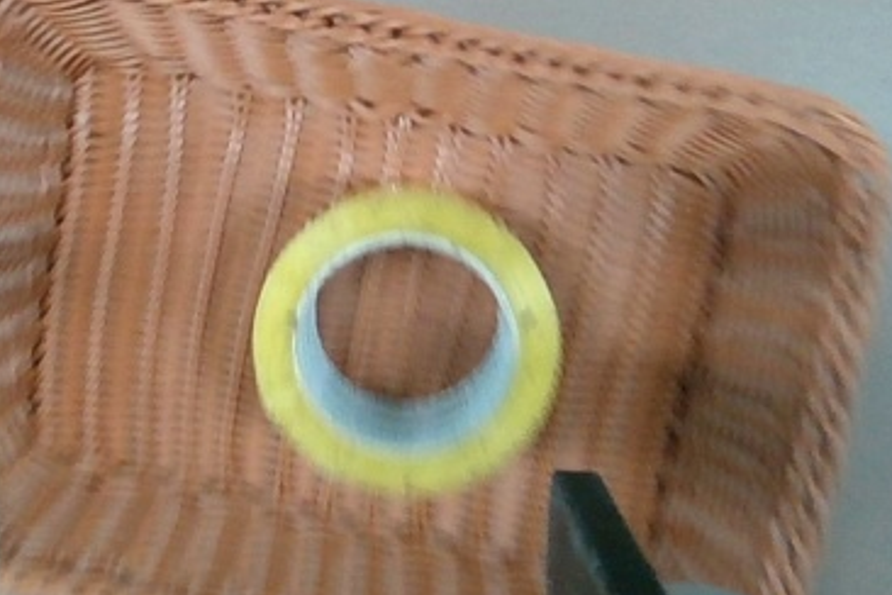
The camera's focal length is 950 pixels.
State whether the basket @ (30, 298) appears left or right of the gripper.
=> Left, judging by the image.
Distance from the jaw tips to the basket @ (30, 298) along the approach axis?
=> Around 0.237 meters to go.
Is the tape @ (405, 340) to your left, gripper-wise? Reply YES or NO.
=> NO
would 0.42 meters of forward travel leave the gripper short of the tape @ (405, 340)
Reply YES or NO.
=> NO
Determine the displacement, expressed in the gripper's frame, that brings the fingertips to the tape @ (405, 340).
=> It's 0.042 meters to the right, 0.034 meters down and 0.239 meters forward in the gripper's frame.
